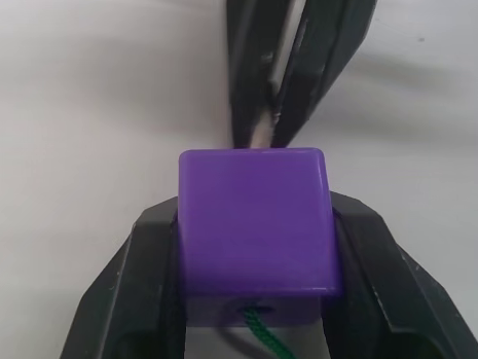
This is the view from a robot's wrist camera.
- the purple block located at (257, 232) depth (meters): 0.073
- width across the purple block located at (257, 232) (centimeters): 2.9
